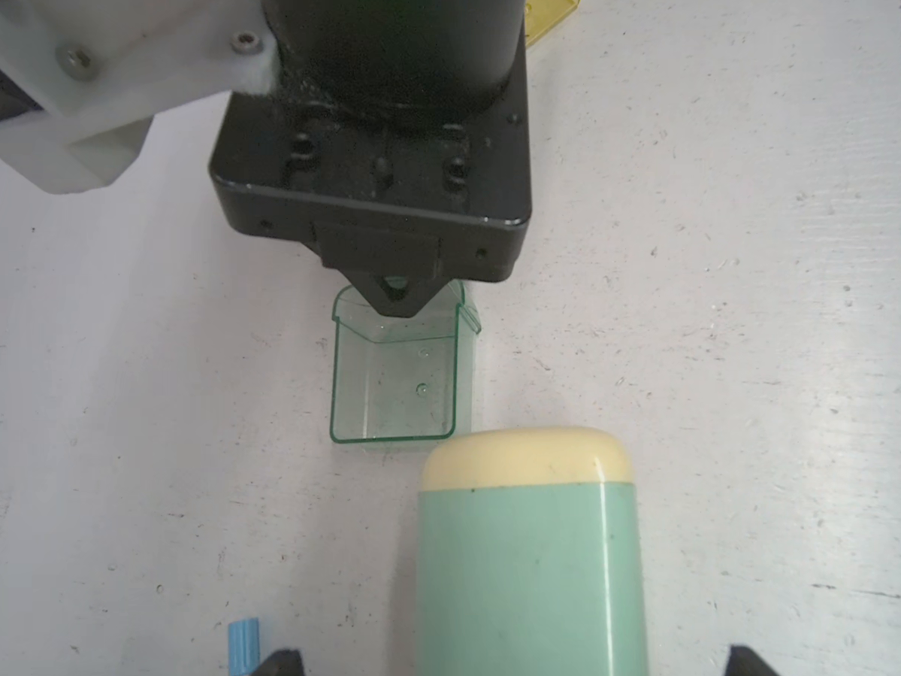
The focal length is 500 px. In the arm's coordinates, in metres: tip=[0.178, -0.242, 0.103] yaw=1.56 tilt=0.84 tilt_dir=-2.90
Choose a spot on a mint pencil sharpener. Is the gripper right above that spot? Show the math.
Mint pencil sharpener: at (531, 593)
Spot straight below the gripper: (514, 643)
Offset right in the image ~ 0.004 m
Offset up in the image ~ 0.010 m
Image right, in the arm's axes = (cos(yaw), sin(yaw)) = (cos(1.56), sin(1.56)) = (0.011, 1.000)
Image up, in the arm's axes = (-sin(yaw), cos(yaw)) = (-1.000, 0.011)
Move = offset right * image right + offset up * image up = 0.004 * (0.011, 1.000) + 0.010 * (-1.000, 0.011) = (-0.010, 0.004) m
Target = tip + move = (0.178, -0.242) + (-0.010, 0.004) = (0.168, -0.238) m
Length of the move = sqrt((-0.010)**2 + 0.004**2) = 0.011 m
Lined up (within 0.02 m)? 0.011 < 0.02, so yes
